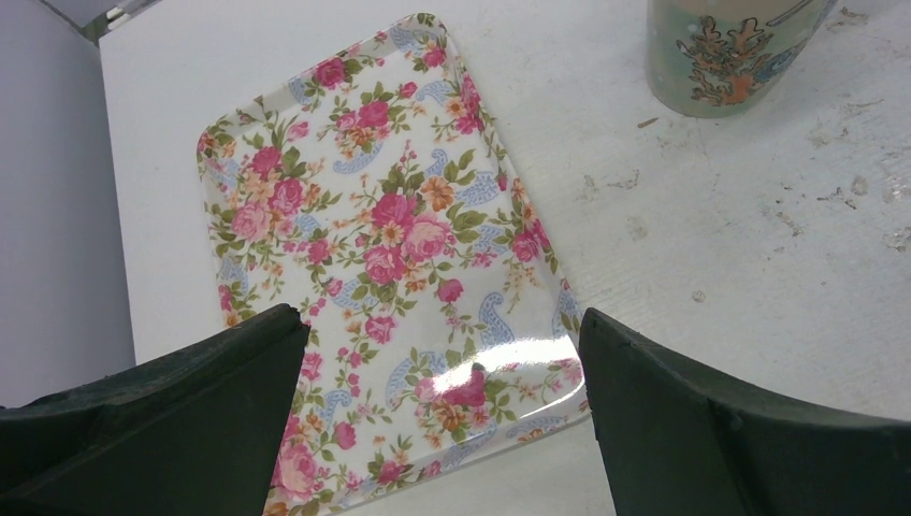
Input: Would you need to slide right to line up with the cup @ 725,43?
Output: yes
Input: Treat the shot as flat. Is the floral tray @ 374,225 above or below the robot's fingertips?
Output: above
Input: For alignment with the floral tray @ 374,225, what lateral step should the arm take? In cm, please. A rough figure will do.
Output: left 5
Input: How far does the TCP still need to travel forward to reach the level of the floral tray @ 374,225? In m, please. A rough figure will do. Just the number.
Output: 0.14
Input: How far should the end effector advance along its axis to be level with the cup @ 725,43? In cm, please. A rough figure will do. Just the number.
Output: 13
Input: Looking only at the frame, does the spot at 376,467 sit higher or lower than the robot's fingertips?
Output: lower
